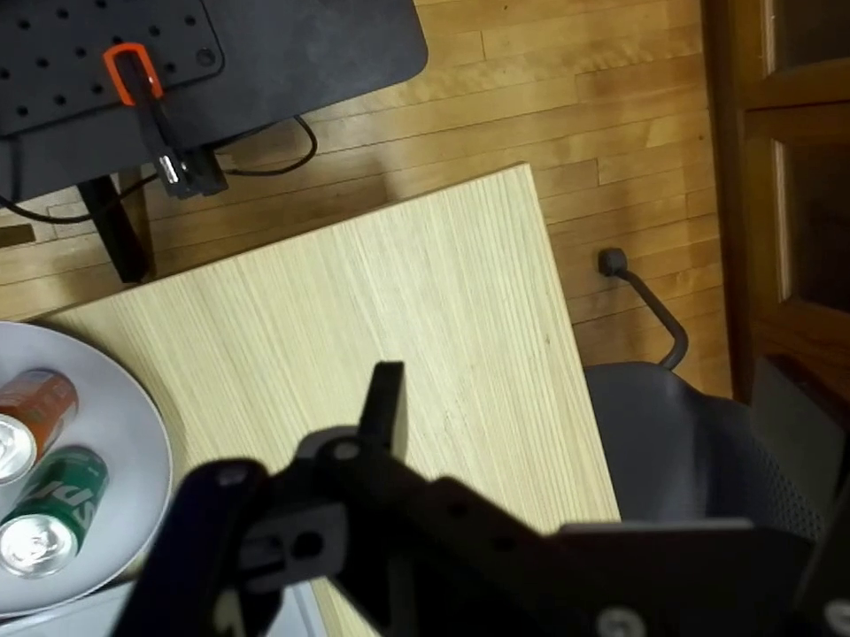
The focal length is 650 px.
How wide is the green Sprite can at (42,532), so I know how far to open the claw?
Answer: The true width of the green Sprite can at (42,532) is 5.7 centimeters.
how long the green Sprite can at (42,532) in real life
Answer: The estimate for the length of the green Sprite can at (42,532) is 10.8 centimeters.
